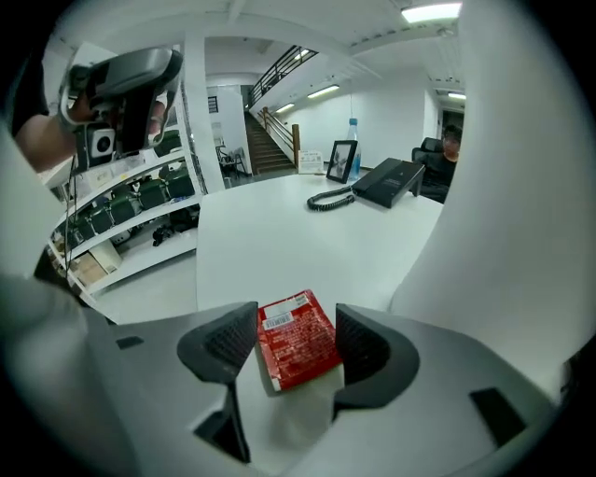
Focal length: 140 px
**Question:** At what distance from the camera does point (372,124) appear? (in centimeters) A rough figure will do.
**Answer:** It's roughly 260 cm from the lens.

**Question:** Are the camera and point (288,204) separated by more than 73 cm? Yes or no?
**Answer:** No.

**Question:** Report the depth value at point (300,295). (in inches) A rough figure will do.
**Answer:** Depth: 5 in.

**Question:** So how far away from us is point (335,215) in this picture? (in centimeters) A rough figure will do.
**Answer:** Looks like 27 cm.

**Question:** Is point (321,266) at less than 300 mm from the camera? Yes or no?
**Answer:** Yes.

